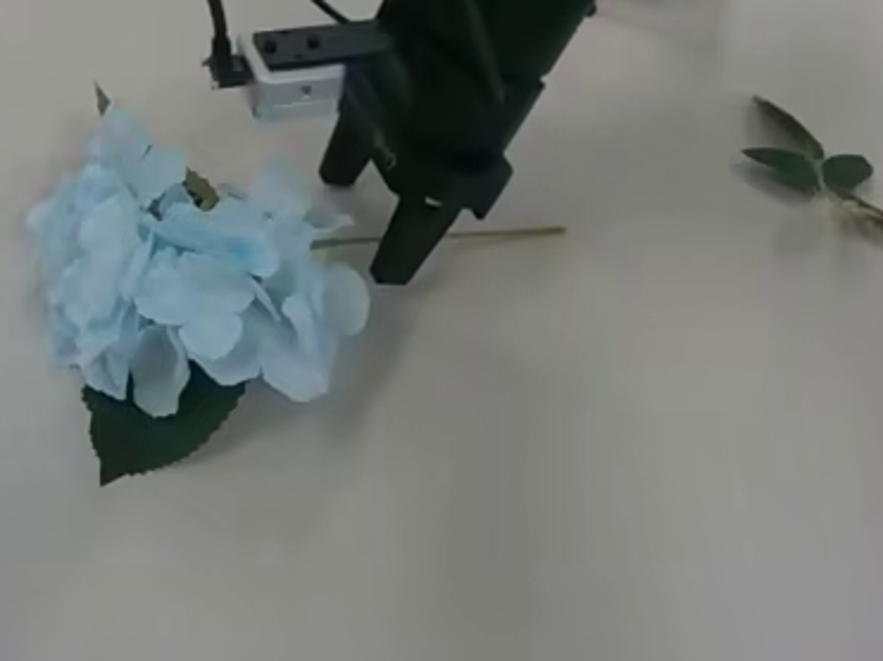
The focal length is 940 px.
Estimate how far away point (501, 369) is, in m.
0.487
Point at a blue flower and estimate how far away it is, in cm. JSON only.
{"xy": [127, 272], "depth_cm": 39.0}
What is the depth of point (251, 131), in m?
0.558
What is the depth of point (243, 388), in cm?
42.6
